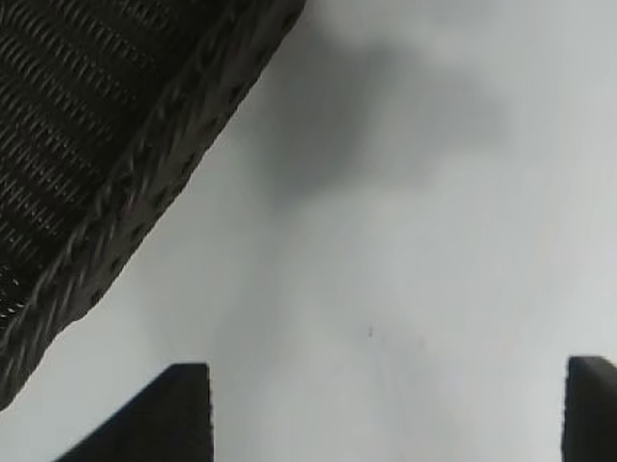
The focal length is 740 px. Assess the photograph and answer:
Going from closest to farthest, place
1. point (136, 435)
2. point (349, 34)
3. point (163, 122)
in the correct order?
point (136, 435) → point (163, 122) → point (349, 34)

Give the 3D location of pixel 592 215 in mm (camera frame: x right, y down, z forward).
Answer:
(115, -6, 293)

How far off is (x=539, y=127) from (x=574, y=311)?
0.077 metres

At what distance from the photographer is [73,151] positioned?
366 millimetres

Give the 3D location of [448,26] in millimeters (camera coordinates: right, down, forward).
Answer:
(59, -87, 312)

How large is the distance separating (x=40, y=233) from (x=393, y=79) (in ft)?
0.608

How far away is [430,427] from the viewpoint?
315 mm

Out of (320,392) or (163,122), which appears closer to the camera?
(163,122)

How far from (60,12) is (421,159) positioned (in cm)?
18.3

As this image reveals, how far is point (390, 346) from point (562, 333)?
72 mm

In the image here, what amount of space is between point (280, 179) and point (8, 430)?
0.183 m

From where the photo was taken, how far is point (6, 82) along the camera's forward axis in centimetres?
36.3

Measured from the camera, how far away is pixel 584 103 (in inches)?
11.59

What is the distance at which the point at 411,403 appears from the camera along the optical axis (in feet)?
1.042

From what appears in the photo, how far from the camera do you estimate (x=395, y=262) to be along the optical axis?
1.047ft

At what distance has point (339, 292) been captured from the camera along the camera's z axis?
32.7 cm

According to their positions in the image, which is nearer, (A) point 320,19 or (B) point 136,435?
(B) point 136,435

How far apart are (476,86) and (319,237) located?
9.4cm

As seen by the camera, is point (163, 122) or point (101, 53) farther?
point (101, 53)

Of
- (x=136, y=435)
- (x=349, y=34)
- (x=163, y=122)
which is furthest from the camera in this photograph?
(x=349, y=34)

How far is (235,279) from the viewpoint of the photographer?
34.2 centimetres

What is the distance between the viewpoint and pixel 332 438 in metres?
0.328

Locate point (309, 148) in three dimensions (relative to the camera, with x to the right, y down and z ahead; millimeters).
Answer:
(0, -37, 331)
